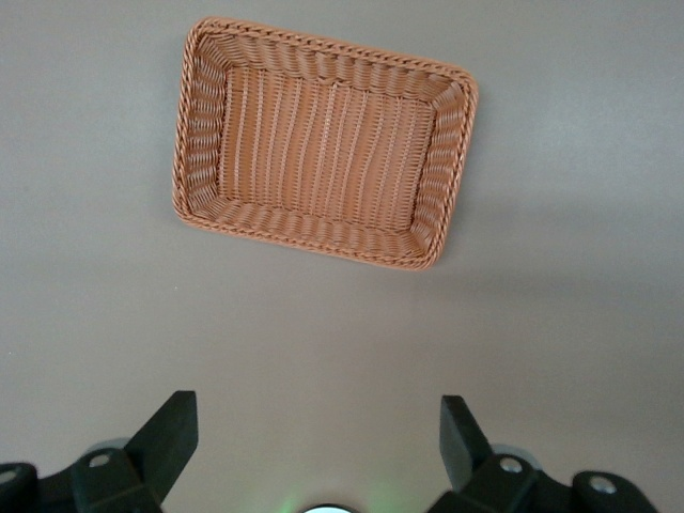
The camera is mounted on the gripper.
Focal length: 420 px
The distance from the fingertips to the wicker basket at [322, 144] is forty-four centimetres.
